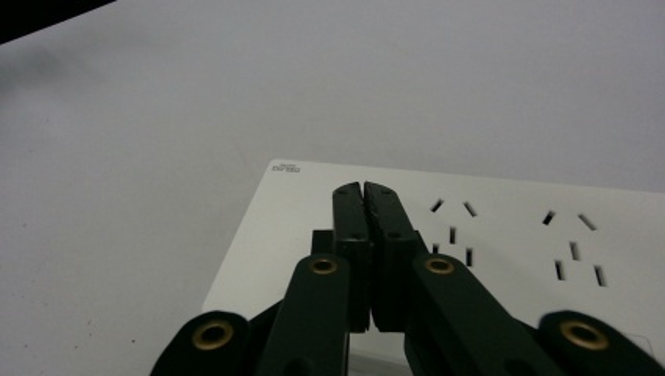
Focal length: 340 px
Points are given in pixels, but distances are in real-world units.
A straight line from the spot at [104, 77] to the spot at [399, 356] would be 34.6 centimetres long.
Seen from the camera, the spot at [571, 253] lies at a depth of 12.7 centimetres.
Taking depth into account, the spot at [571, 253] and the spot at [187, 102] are 26.4 centimetres apart.
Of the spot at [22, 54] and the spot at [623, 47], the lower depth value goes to the spot at [623, 47].
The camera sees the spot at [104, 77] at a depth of 31.3 centimetres.
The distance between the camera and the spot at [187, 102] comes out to 26.7 centimetres.
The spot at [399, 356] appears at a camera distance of 11.1 centimetres.
